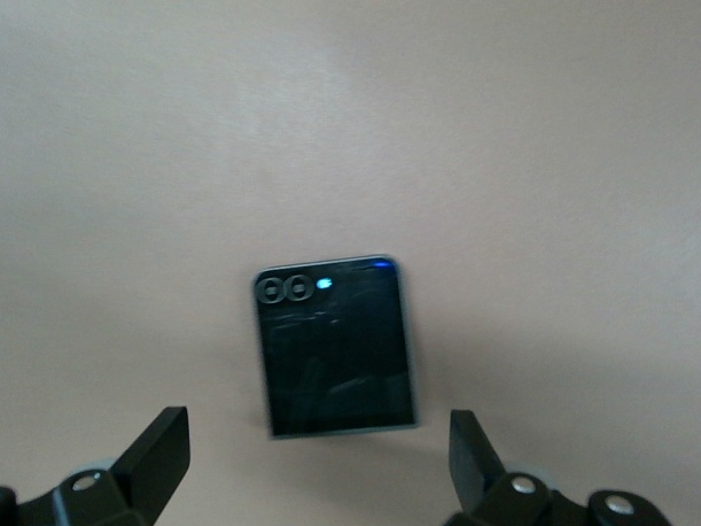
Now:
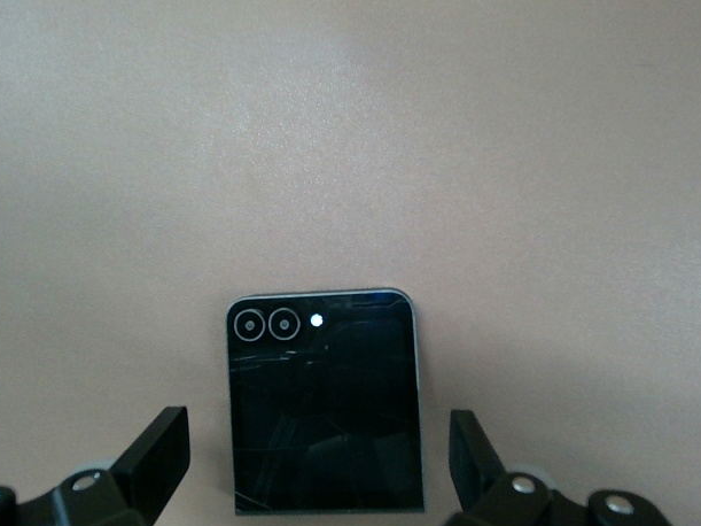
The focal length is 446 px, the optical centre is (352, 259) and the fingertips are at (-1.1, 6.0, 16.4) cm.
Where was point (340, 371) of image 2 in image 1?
[346, 324]
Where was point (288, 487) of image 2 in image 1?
[318, 415]
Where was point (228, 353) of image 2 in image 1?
[256, 313]
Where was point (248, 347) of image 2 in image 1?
[271, 308]
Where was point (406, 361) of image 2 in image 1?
[397, 312]
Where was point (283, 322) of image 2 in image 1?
[297, 286]
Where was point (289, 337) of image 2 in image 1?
[302, 298]
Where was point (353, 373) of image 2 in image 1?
[357, 325]
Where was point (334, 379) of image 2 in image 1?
[341, 330]
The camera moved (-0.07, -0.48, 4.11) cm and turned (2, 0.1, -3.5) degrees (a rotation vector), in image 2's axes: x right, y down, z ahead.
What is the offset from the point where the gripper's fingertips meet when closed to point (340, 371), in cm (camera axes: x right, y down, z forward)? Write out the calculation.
Same point in image 1: (346, 324)
Lens distortion: small
With the camera's turn undone = (346, 324) rotated by (-2, -0.1, 3.5) degrees = (341, 339)
Parallax in y = 339 − 371 = -32 px
Pixels from centre = 339 − 259 = 80 px
Depth = (focal length × move down − pixels from centre × move ahead) ÷ parallax = (446 × (-0.48) − 80 × 4.11) ÷ (-32) = (-214.08 − 328.8) ÷ (-32) = -542.88 ÷ (-32) = 17.0 cm
Right of the camera = (x − centre x) × depth ÷ focal length = (340 − 352) × 17.0 ÷ 446 = -0.5 cm
Down from the camera = (y − centre y) × depth ÷ focal length = (371 − 259) × 17.0 ÷ 446 = 4.3 cm
From the fingertips = (right, down, depth) − fingertips = (-0.5, 4.3, 17.0) − (-1.1, 6.0, 16.4) = (0.6, -1.7, 0.6) cm
Between the fingers? maybe
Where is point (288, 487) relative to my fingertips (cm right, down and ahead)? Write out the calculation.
Same point in image 1: (318, 415)
Lens distortion: small
With the camera's turn undone = (318, 415) rotated by (-2, -0.1, 3.5) degrees = (307, 430)
Parallax in y = 430 − 487 = -57 px
Pixels from centre = 430 − 259 = 171 px
Depth = (focal length × move down − pixels from centre × move ahead) ÷ parallax = (446 × (-0.48) − 171 × 4.11) ÷ (-57) = (-214.08 − 702.81) ÷ (-57) = -916.89 ÷ (-57) = 16.1 cm
Right of the camera = (x − centre x) × depth ÷ focal length = (288 − 352) × 16.1 ÷ 446 = -2.3 cm
Down from the camera = (y − centre y) × depth ÷ focal length = (487 − 259) × 16.1 ÷ 446 = 8.2 cm
From the fingertips = (right, down, depth) − fingertips = (-2.3, 8.2, 16.1) − (-1.1, 6.0, 16.4) = (-1.2, 2.2, -0.3) cm
Between the fingers? no
